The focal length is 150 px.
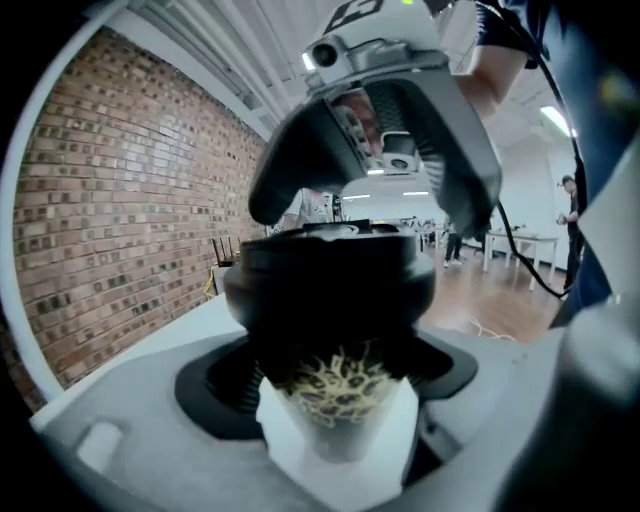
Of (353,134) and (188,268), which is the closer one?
(353,134)

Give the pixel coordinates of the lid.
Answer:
[331, 290]

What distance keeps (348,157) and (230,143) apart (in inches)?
69.07

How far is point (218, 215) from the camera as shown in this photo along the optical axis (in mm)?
1115

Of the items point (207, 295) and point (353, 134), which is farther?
point (207, 295)

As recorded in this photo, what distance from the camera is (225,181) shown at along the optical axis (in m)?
1.174

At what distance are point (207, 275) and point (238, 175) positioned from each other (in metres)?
1.046

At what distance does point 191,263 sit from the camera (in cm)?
84.7

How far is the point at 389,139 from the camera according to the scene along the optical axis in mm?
107

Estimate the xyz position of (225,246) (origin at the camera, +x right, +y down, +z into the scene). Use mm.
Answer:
(-872, -56, 1183)

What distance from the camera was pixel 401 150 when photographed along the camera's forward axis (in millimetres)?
105

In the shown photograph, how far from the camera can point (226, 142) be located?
111.6 centimetres

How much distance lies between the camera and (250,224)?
1.554 m

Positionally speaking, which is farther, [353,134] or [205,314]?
[205,314]

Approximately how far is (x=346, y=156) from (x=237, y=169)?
1707mm

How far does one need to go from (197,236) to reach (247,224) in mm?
629

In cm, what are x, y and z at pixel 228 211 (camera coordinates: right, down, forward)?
(-89.0, -38.3, 122.9)

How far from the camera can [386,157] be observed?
0.384ft
